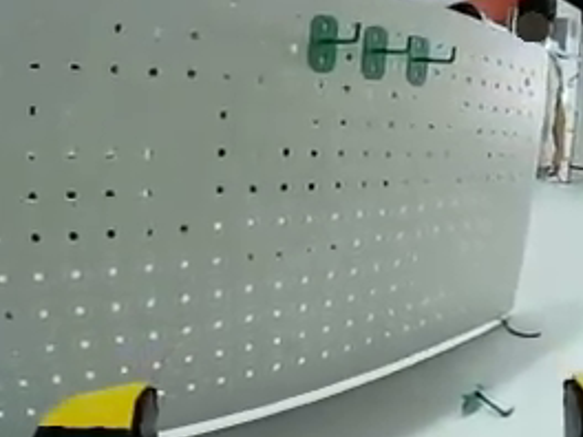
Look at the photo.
Looking through the camera, the white perforated pegboard at pixel (173, 206) is about 30.8 cm away.
The distance from the camera to the surface at (219, 400) is 36.7 cm.
Measured in 3D, the distance from the surface at (43, 5) to the white perforated pegboard at pixel (173, 206) is 15.6 cm.
Of the surface at (89, 204) and the surface at (528, 151), the one in front from the camera's view is the surface at (89, 204).
Looking through the camera, the surface at (226, 327) is about 35.3 cm away.
Along the camera's viewing axis, the surface at (219, 135) is 31.3 cm out.
